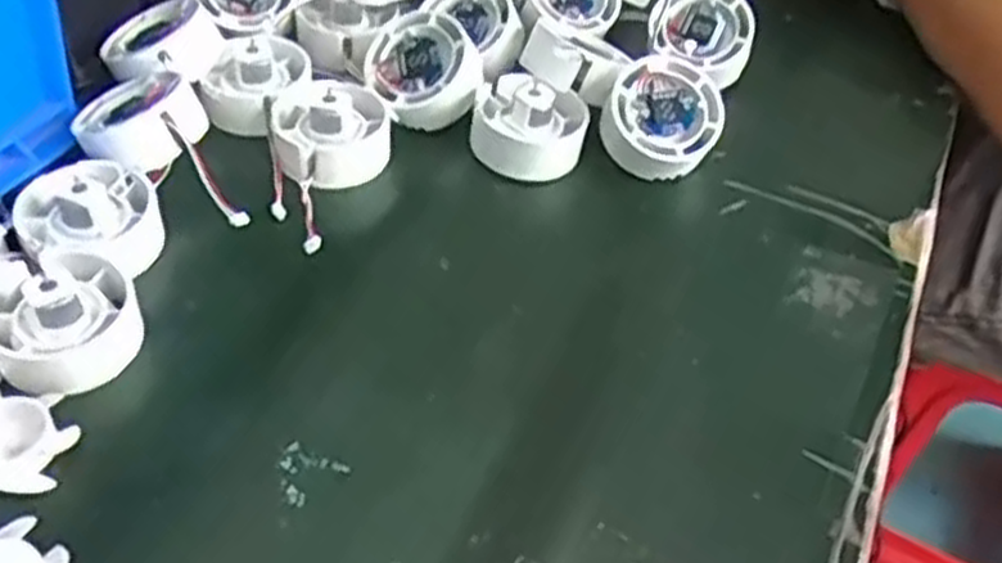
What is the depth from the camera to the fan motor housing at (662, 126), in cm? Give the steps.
Edges: (599, 118), (725, 118)
True size parallel to the image plane: about 6.0 cm
Size in pixels = 725 - 599 = 126 px
Focal length: about 990 px
Distance = focal length * true size / size in pixels = 990 * 6.0 / 126 = 47.1 cm
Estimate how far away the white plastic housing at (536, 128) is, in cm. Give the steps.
Edges: (470, 128), (587, 128)
True size parallel to the image plane: about 5.6 cm
Size in pixels = 587 - 470 = 117 px
Distance = focal length * true size / size in pixels = 990 * 5.6 / 117 = 47.4 cm
